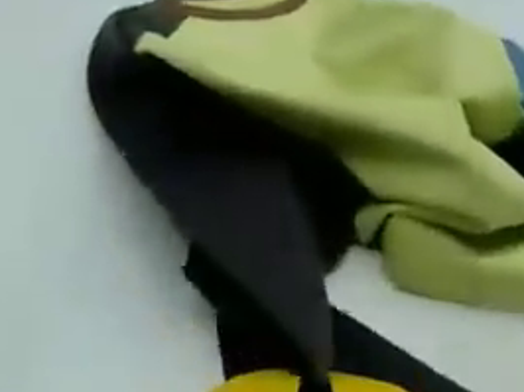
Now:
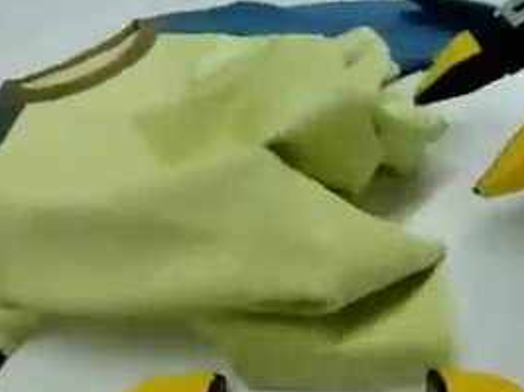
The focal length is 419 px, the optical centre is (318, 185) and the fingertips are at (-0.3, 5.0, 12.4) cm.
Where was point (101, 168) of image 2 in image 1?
[284, 85]
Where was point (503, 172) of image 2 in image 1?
out of view
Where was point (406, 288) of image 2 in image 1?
out of view
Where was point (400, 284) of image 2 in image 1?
out of view
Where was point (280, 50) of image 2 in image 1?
[449, 26]
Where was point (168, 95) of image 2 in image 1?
[338, 41]
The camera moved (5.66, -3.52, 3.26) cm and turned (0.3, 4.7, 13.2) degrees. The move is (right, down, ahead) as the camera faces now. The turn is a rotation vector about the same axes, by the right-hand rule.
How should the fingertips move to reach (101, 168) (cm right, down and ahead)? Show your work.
Match in image 1: (284, 85)
Lens distortion: too large to triangulate
Estimated depth ≈ 18.3 cm
Right of the camera ≈ -10.5 cm
Down from the camera ≈ -0.8 cm
From the fingertips = (right, down, depth) - fingertips = (-10.5, -0.8, 18.3) - (-0.3, 5.0, 12.4) = (-10.2, -5.8, 5.9) cm
Between the fingers? no
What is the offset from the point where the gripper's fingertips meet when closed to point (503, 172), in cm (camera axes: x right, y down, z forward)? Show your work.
Match in image 1: out of view, so can't triangulate
Estimated depth ≈ 16.3 cm
Right of the camera ≈ 7.7 cm
Down from the camera ≈ -0.6 cm
From the fingertips = (right, down, depth) - fingertips = (7.7, -0.6, 16.3) - (-0.3, 5.0, 12.4) = (8.0, -5.6, 3.9) cm
Between the fingers? no
